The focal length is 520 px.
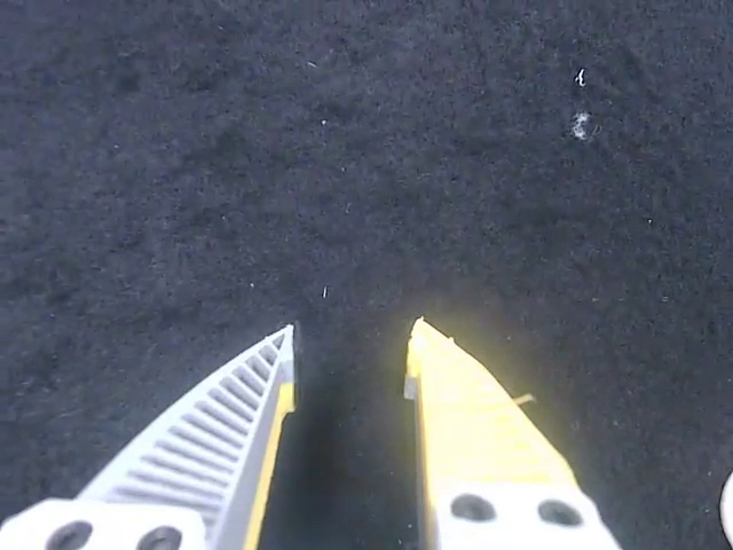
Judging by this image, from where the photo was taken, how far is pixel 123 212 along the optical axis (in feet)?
0.487

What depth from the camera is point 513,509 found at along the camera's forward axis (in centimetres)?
7.4

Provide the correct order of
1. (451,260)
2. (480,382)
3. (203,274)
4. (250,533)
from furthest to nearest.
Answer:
(451,260)
(203,274)
(480,382)
(250,533)

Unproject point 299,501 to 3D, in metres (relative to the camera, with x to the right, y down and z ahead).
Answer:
(-0.016, 0.069, 0.154)

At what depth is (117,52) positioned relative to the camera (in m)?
0.152

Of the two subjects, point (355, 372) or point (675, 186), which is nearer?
point (355, 372)

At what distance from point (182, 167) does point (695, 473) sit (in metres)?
0.210

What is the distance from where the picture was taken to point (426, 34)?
0.180 meters

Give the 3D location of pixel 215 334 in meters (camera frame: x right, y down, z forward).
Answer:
(-0.040, 0.019, 0.152)

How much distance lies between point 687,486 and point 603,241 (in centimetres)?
9.6

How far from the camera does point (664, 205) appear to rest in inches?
7.89

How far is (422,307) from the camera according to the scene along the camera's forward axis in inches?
6.69

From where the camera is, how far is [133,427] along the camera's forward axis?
14.4 cm

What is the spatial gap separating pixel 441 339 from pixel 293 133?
0.265ft

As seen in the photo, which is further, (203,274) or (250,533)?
(203,274)

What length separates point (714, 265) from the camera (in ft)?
0.670

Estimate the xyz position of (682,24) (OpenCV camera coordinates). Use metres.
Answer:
(0.134, -0.099, 0.212)

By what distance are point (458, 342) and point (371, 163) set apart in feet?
0.215

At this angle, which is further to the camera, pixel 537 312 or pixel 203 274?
pixel 537 312

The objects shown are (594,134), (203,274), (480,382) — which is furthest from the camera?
(594,134)

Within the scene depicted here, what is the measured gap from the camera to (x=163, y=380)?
14.7 cm

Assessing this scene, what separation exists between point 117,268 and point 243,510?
88 mm

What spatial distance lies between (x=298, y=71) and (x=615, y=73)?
0.404 ft
